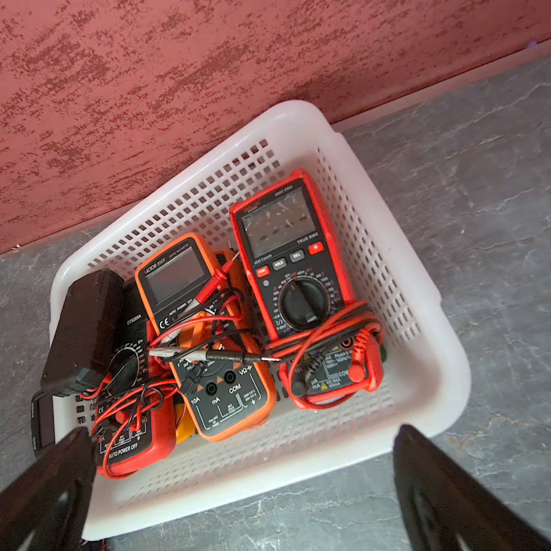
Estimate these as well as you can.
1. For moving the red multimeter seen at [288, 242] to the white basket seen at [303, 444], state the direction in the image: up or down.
down
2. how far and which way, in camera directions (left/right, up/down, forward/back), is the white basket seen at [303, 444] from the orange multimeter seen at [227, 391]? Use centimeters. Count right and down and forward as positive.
(+5.6, +1.9, -4.4)
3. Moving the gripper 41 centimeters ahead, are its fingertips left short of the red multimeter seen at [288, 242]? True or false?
False.
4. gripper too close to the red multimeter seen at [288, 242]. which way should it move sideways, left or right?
left
